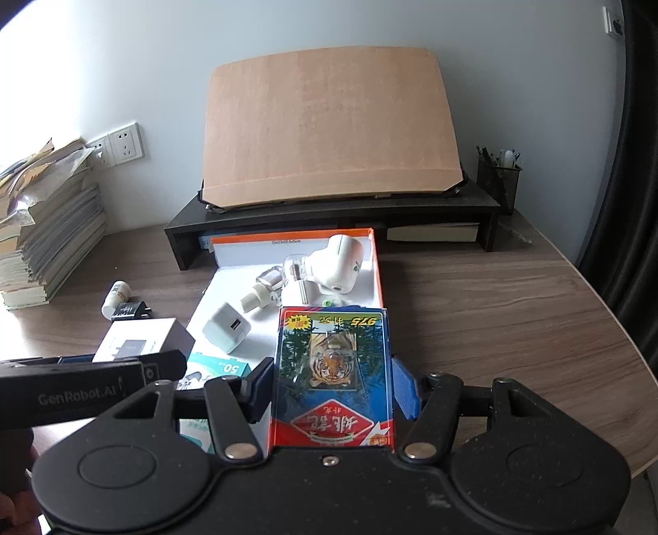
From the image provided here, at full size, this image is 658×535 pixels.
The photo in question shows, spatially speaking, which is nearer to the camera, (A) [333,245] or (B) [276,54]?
(A) [333,245]

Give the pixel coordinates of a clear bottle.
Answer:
(272,282)

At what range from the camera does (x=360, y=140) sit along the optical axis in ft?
1.346

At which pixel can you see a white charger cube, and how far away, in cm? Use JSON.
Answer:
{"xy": [226, 329], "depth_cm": 27.9}

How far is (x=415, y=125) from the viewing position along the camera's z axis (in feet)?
1.325

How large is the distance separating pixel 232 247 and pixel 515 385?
15.85 inches

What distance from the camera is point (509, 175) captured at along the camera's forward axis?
1.553 ft

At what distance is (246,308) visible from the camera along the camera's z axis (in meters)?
0.333

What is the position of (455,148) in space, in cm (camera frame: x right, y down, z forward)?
(18.7, -21.1, 40.3)

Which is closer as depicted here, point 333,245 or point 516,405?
point 516,405

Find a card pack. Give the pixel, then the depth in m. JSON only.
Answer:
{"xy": [332, 371], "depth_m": 0.132}

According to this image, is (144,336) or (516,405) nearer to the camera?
(516,405)

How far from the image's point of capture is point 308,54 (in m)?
0.402

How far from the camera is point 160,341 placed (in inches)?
6.43

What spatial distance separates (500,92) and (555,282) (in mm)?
392

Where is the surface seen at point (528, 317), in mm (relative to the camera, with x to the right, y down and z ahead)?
(234, 35, 309)

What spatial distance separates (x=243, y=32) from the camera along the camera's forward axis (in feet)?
1.307

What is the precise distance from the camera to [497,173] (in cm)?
47.9

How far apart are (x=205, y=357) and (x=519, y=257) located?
17.45 inches

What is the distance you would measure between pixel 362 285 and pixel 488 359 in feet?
0.557
